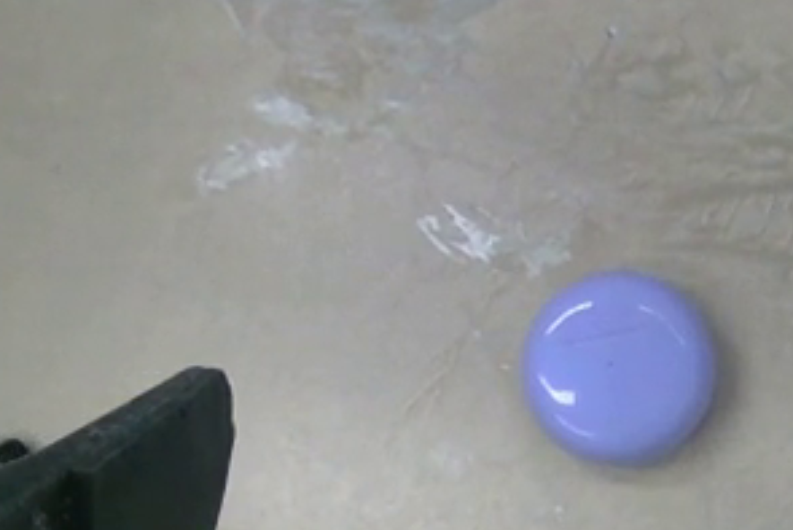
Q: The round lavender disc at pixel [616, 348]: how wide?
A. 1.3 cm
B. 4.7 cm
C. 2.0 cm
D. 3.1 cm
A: B.
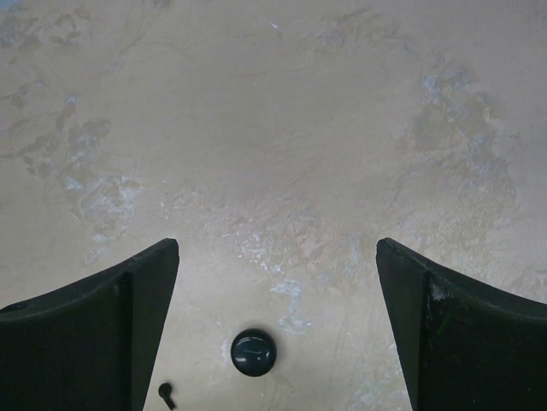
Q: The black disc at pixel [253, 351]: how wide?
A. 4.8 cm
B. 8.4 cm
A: A.
